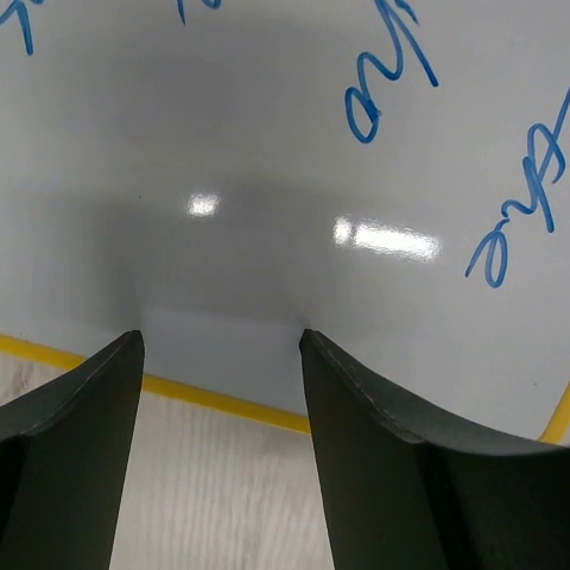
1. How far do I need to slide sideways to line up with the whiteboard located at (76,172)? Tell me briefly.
Looks like 1.8 inches to the left.
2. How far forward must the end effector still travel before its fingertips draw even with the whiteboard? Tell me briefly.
Something like 1.6 inches.
